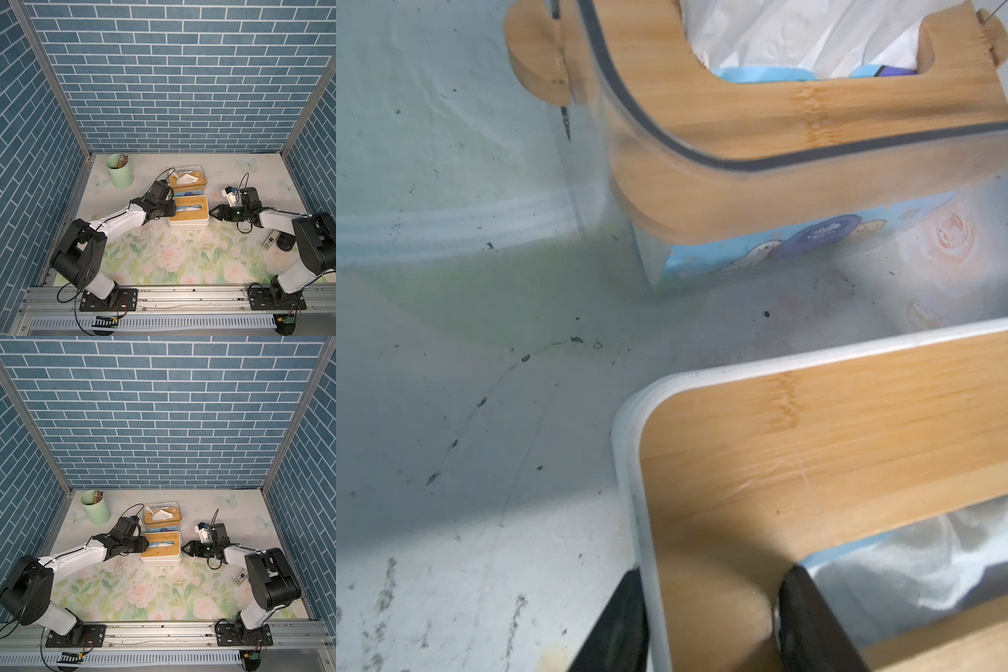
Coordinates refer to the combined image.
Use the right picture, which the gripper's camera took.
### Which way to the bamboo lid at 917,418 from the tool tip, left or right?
Right

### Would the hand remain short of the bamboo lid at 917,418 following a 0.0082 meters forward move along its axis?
Yes

